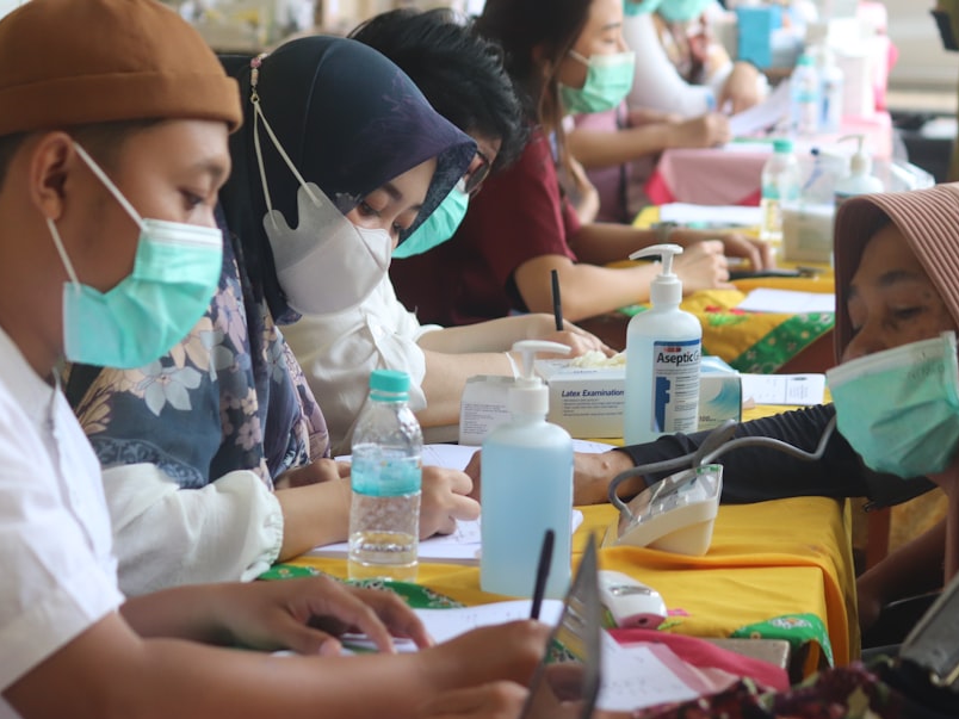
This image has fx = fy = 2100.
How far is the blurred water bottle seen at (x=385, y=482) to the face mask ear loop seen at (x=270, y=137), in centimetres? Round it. Roughly 38 centimetres in a straight line.
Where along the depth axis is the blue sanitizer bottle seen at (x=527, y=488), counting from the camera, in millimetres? It's 1698 millimetres away.
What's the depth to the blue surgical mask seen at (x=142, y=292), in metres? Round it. Depth: 1.52 metres.
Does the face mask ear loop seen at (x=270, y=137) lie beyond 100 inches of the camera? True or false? false
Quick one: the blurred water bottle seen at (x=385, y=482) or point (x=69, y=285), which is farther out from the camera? I'd go with the blurred water bottle seen at (x=385, y=482).
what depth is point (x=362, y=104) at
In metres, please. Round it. About 1.97 metres.
